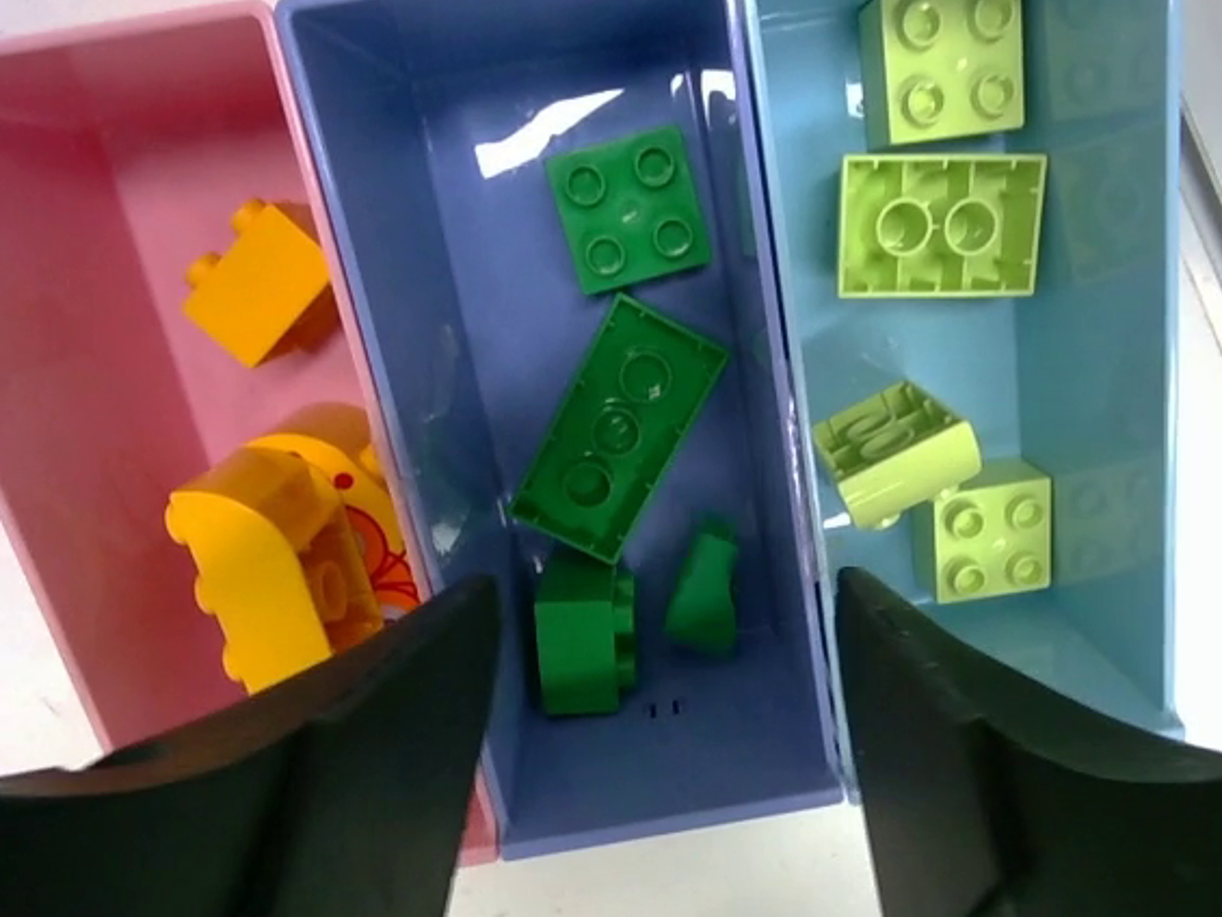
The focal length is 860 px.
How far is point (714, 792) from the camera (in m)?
0.183
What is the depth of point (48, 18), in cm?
19.5
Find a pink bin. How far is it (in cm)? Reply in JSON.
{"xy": [141, 126], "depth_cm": 18.8}
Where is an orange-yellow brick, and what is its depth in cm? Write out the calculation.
Position in the image: (256, 288)
Edge pixels: (226, 253), (301, 321)
Size in the image = sqrt((301 - 226)**2 + (321 - 253)**2) = 101 px
Physical size ~ 2.0 cm
Distance = focal length * physical size / size in the image = 860 * 2.0 / 101 = 17.0 cm
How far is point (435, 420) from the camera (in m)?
0.178
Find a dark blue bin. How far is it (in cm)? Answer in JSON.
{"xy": [440, 83], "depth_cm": 19.7}
